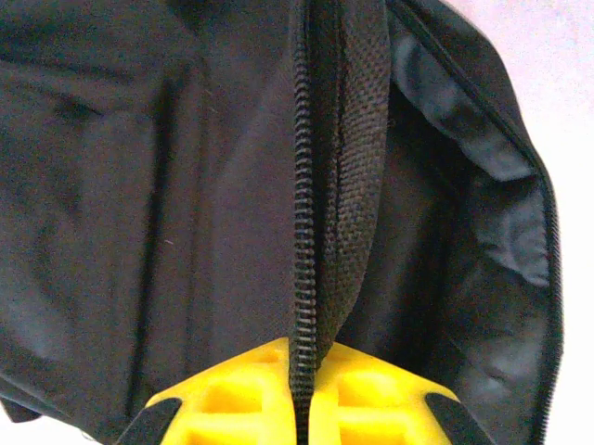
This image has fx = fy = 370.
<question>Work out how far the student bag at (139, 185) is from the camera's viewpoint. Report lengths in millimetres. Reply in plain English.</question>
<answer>I'd estimate 229 millimetres.</answer>
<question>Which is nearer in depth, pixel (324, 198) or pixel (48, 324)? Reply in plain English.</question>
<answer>pixel (324, 198)</answer>
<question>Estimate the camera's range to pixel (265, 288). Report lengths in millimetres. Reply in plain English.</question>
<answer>Close to 217 millimetres.</answer>
